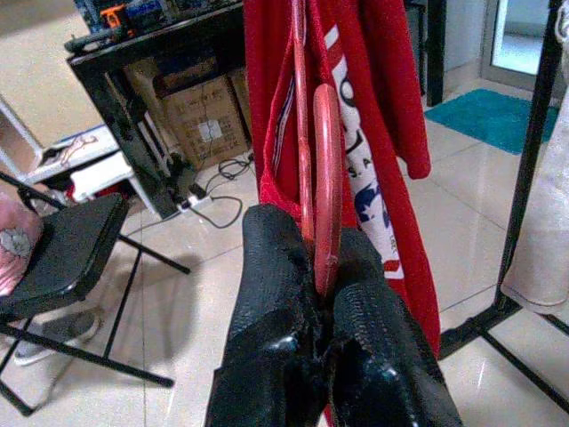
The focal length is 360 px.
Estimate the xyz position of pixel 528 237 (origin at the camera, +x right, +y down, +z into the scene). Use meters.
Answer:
(0.273, 0.032, 0.400)

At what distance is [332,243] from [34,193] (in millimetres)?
1215

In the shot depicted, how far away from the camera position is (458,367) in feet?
2.492

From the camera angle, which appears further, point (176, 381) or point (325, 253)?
point (176, 381)

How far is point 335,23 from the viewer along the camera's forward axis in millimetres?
131

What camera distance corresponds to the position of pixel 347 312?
6.1 cm

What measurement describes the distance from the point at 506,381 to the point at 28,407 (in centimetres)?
122.4

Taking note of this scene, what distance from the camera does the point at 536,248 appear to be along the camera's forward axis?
396mm

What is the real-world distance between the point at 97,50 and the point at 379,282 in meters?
1.402

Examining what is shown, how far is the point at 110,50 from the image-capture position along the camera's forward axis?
117.7 centimetres

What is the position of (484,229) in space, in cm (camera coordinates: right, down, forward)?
(57.4, 5.6, 102.7)

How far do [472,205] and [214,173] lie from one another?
112.6 centimetres

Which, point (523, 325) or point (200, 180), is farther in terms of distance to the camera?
point (200, 180)

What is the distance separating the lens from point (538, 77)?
0.554 metres

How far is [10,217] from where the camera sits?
0.836 metres

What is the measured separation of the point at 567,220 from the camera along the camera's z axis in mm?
366

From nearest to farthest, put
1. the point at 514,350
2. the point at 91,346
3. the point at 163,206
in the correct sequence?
the point at 514,350 < the point at 91,346 < the point at 163,206

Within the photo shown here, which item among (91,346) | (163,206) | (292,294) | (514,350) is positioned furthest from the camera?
(163,206)

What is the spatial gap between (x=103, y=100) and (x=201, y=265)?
2.220ft

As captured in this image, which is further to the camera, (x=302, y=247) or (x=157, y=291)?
(x=157, y=291)

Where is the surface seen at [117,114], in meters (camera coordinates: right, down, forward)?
(-0.609, -0.346, 1.294)

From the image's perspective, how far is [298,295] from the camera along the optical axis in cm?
6.1

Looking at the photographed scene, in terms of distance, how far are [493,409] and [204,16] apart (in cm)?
135.2
